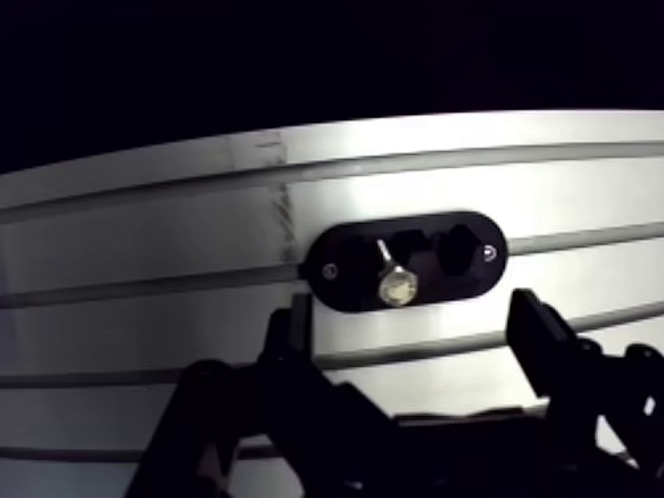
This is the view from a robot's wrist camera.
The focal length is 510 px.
Q1. How far from the camera would you say the silver bolt at (395, 284) is? In centimeters, please.
A1. 21.3 centimeters

Q2. How far from the camera would you say the slotted table at (614, 199) is? In centimeters, please.
A2. 26.3 centimeters

Q3. How far from the camera would you say the surface at (13, 318) is? In centimeters, please.
A3. 25.5 centimeters

Q4. How far from the camera would you say the surface at (399, 134) is? In centimeters, please.
A4. 25.5 centimeters

Q5. How far from the camera would you say the surface at (428, 356) is? In centimeters, please.
A5. 27.0 centimeters

